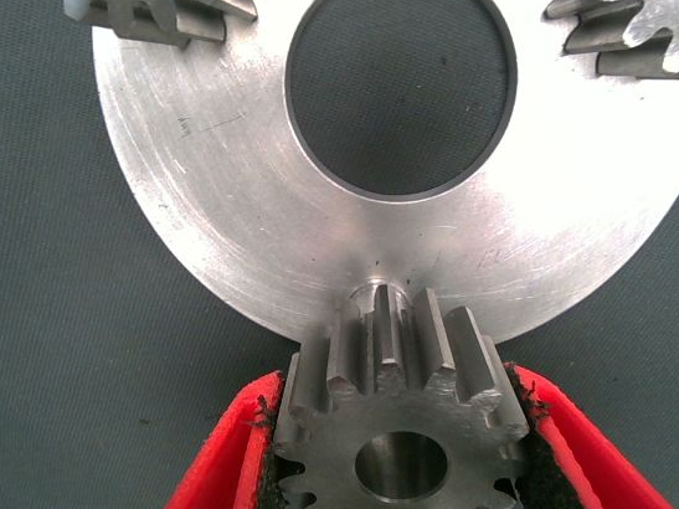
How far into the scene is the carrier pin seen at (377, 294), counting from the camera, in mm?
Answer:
89
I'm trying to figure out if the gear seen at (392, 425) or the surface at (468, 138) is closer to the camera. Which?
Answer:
gear seen at (392, 425)
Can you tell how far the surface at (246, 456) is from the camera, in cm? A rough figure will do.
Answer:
7
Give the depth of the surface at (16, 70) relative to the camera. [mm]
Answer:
116
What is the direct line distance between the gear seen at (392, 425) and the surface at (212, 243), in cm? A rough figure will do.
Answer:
7
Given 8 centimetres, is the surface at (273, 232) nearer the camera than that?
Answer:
nope
